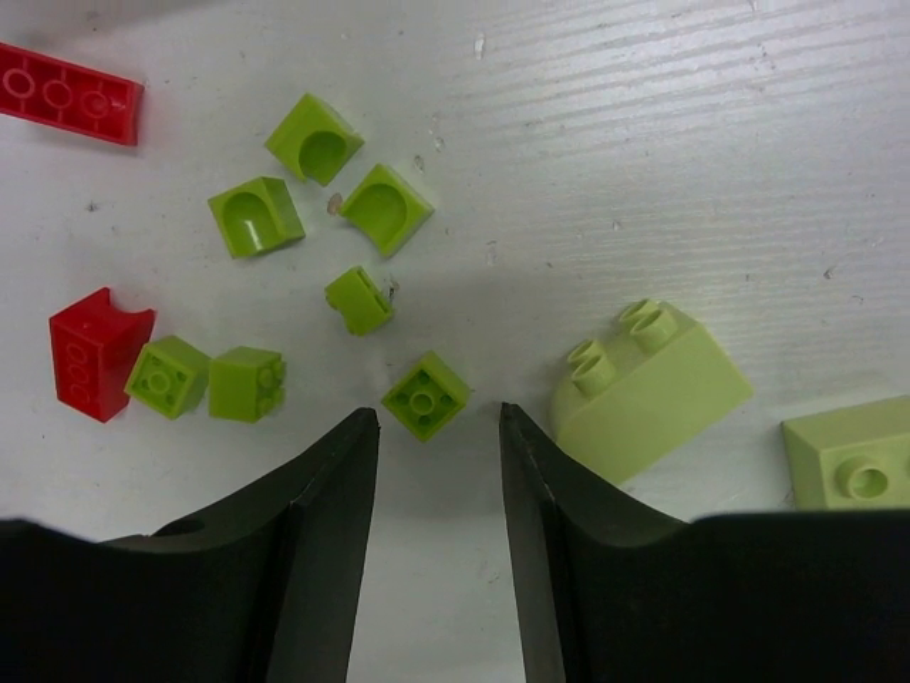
Does the large pale green brick seen at (647, 384) lie left or right of the jaws?
Right, no doubt.
Need the left-right offset of the red plate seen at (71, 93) wrt the fingertips. Use cm.
8.8 cm left, roughly.
What's the lateral misalignment of the red brick seen at (97, 352) relative to the jaws, in cm?
I'd say 8.9 cm left.
Which way, and how far, should the hand shift sideways to be centered on the small lime brick seen at (427, 396), in cm?
0.3 cm left, approximately.
The red brick seen at (97, 352) — how far ahead of the fingertips along the approach axis, in cm?
The red brick seen at (97, 352): 1.2 cm.
